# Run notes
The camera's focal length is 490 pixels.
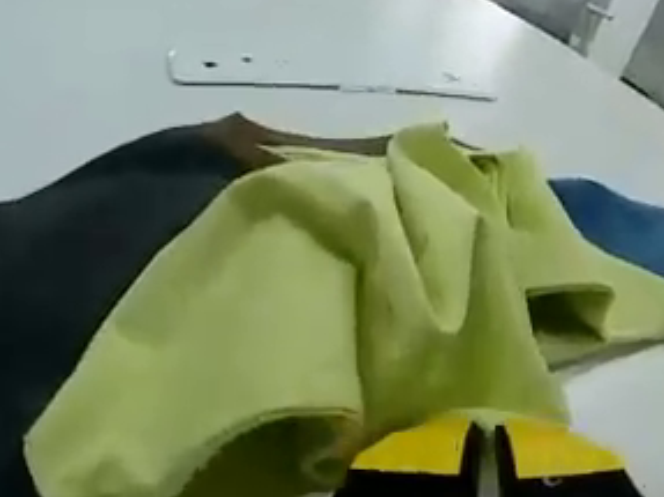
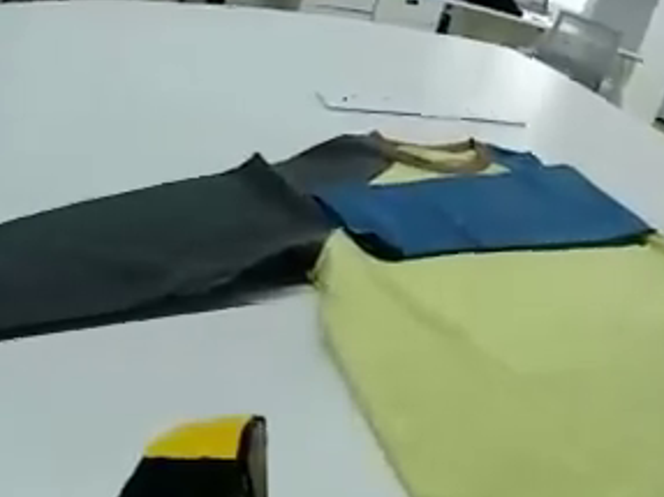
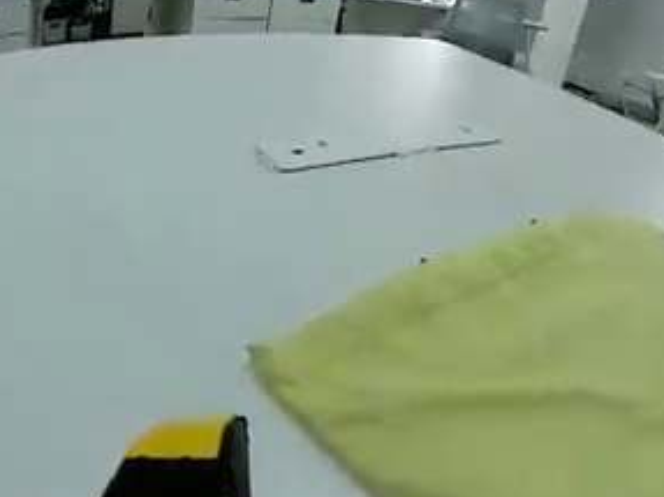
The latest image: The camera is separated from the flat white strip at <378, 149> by 468 millimeters.
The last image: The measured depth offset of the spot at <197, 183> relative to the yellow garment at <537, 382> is 148 millimeters.
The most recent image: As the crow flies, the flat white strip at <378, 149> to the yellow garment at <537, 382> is 301 millimeters.
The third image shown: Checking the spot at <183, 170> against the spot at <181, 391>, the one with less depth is the spot at <181, 391>.
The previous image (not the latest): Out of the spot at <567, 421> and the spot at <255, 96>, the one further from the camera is the spot at <255, 96>.
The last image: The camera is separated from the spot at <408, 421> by 200 millimeters.
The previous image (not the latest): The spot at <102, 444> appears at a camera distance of 179 millimeters.
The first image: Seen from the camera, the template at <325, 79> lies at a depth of 363 millimeters.
